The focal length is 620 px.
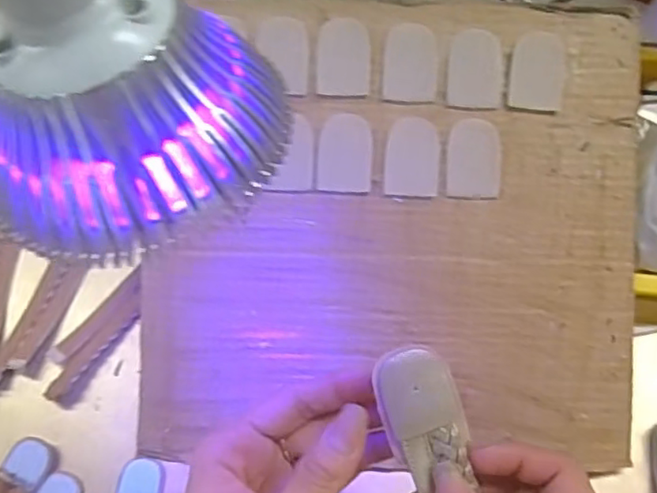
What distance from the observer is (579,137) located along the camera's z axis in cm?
38.2

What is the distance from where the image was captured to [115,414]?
0.394m

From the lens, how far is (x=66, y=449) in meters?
0.388

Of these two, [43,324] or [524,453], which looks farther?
[43,324]

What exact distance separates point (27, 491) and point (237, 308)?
0.166 m

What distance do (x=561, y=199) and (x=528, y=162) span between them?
3.1cm

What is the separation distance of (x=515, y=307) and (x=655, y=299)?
0.400ft

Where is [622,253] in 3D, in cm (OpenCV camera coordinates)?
(18.2, 0.5, 37.8)

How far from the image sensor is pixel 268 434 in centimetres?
26.0

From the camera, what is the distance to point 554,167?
383 mm

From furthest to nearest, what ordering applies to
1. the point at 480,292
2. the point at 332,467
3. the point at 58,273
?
the point at 58,273 → the point at 480,292 → the point at 332,467

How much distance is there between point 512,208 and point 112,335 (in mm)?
270

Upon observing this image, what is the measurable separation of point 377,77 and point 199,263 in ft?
0.520

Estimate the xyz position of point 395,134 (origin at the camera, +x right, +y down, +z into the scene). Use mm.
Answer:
(42, -67, 388)

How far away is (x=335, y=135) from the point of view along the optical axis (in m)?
0.390

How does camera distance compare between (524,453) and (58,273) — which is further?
(58,273)

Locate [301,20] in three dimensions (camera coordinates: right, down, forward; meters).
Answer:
(-0.016, -0.137, 0.399)

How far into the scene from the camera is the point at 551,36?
38.7 cm

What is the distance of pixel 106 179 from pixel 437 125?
249 millimetres

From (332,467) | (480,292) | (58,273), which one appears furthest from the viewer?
(58,273)

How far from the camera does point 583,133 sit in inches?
15.04

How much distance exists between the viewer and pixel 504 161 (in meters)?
0.384

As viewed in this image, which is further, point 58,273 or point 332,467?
point 58,273
